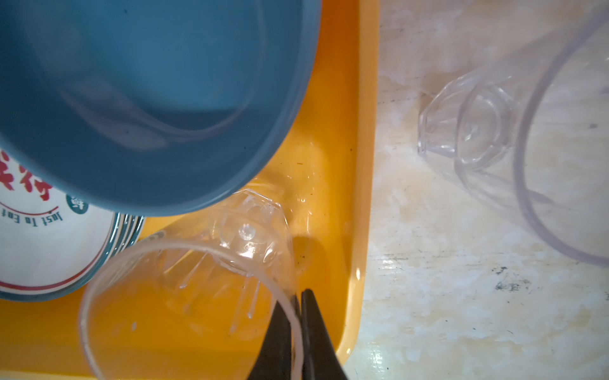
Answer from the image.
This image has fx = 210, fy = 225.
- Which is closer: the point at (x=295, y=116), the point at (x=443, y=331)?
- the point at (x=295, y=116)
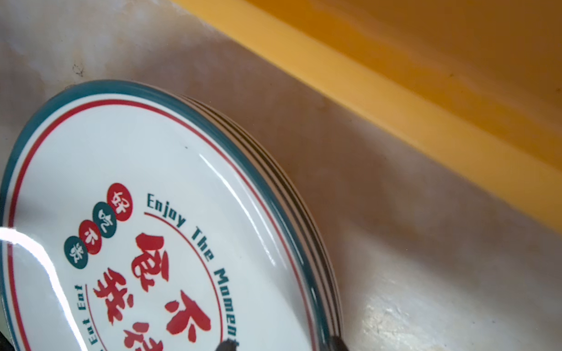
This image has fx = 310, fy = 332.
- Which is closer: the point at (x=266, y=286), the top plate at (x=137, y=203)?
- the point at (x=266, y=286)
